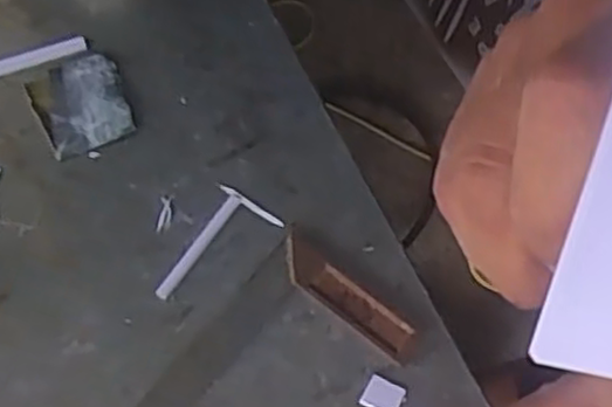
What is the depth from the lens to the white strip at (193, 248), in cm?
56.5
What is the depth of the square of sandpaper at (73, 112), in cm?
60.4
